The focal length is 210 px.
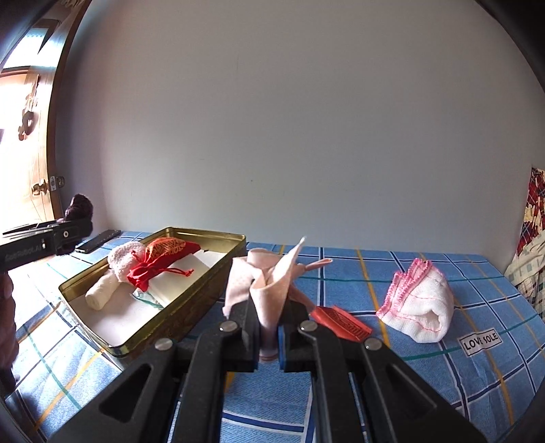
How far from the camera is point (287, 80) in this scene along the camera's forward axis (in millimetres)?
330

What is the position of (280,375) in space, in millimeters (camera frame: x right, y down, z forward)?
(13, 133, 163)

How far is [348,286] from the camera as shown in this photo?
29.5cm

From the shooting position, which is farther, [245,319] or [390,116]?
[390,116]

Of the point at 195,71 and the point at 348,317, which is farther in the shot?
the point at 195,71

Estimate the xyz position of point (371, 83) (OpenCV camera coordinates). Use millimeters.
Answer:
(206, -295, 292)

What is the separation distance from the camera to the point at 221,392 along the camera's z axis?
4.8cm

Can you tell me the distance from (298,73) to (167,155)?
34.8cm

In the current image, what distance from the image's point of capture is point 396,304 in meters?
0.21

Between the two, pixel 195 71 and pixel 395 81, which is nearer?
pixel 395 81

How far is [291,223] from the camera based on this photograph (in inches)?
16.94

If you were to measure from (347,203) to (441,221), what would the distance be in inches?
9.38

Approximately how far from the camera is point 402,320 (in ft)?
0.63

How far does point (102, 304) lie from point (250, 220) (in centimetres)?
33.2

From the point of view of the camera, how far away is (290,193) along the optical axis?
1.347 ft

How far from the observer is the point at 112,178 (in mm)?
502

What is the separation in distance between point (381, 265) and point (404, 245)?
10.4 cm

